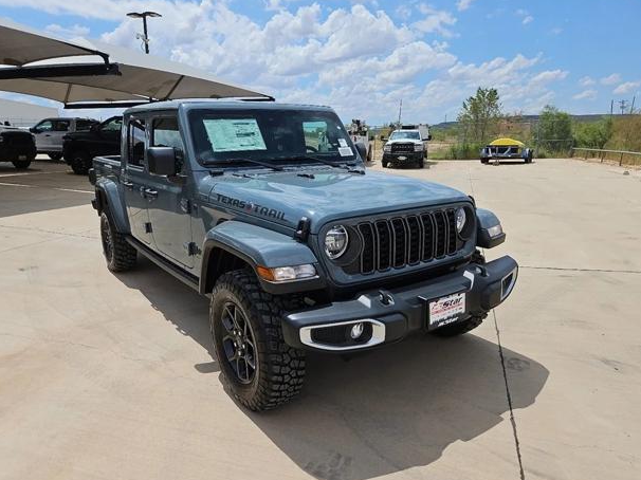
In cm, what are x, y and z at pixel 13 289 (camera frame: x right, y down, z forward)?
(-313, 50, 495)

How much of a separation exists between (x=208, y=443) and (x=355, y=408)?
88 centimetres

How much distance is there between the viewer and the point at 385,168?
21.5m

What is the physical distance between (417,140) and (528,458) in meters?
20.1

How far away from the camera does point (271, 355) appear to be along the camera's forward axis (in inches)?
102

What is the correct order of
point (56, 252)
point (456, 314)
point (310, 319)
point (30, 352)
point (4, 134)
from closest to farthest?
point (310, 319) < point (456, 314) < point (30, 352) < point (56, 252) < point (4, 134)

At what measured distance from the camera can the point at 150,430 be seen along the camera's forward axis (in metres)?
2.73

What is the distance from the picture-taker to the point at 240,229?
289cm

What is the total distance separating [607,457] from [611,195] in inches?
437

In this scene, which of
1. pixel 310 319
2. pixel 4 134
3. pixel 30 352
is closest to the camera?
pixel 310 319

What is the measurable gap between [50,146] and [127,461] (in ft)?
63.8

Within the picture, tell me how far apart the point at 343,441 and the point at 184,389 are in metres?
1.13

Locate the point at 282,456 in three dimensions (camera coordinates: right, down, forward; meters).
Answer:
(-0.20, 1.13, 2.54)

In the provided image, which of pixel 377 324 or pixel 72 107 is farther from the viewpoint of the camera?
pixel 72 107

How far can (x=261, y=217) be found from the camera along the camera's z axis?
2898mm

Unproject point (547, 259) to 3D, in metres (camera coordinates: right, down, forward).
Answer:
(2.85, 0.25, 6.15)

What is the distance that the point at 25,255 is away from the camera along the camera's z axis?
6.22m

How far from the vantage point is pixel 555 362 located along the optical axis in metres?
3.54

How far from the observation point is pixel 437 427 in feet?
9.07

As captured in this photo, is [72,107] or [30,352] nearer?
[30,352]

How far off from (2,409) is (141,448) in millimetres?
1030

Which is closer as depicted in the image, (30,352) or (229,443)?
(229,443)

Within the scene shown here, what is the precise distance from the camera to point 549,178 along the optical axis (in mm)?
16403
